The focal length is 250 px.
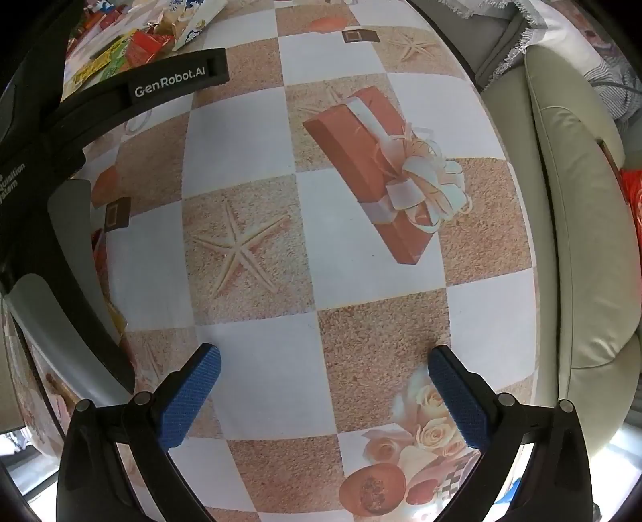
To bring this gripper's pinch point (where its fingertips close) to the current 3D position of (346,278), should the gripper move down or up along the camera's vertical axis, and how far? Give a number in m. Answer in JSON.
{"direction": "up", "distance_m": 0.033}

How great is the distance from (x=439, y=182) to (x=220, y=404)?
15.4 cm

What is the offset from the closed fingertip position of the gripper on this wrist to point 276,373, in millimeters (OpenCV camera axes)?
(-21, 10, -26)

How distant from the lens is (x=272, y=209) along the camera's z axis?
10.6 centimetres

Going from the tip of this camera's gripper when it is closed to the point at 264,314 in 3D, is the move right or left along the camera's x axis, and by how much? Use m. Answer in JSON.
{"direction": "left", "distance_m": 0.025}

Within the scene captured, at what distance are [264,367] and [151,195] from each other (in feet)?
0.351

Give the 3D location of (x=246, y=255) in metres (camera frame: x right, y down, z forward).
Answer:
(-0.032, -0.006, 0.105)

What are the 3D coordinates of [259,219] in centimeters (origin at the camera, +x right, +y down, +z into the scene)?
(-2.7, -2.3, 10.6)

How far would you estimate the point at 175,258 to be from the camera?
0.347 ft

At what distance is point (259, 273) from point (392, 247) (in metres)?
0.059

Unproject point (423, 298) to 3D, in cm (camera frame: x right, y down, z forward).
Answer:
(4.7, 1.3, 10.4)

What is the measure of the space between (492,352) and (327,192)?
11.8cm

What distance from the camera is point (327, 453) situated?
4.02 inches

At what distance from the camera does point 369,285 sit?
0.105m

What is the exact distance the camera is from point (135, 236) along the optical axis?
0.106m

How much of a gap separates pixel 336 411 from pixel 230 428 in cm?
5.6

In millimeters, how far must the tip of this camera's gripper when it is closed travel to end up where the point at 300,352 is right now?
27

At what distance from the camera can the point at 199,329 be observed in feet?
0.343

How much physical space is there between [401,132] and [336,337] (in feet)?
0.344

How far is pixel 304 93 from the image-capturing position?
0.108 metres

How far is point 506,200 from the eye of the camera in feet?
0.344

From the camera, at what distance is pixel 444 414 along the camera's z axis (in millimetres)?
102
